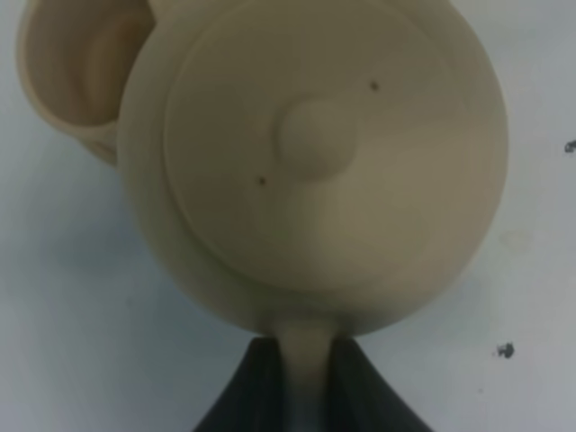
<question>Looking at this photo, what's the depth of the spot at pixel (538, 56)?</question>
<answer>7.9 inches, roughly.</answer>
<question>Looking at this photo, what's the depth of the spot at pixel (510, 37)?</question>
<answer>8.0 inches, roughly.</answer>
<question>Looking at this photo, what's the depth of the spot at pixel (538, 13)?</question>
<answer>7.9 inches, roughly.</answer>
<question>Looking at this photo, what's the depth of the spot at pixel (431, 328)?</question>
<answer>8.5 inches, roughly.</answer>
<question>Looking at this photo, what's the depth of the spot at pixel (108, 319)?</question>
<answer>9.2 inches, roughly.</answer>
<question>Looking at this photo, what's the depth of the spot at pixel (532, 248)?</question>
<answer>8.1 inches, roughly.</answer>
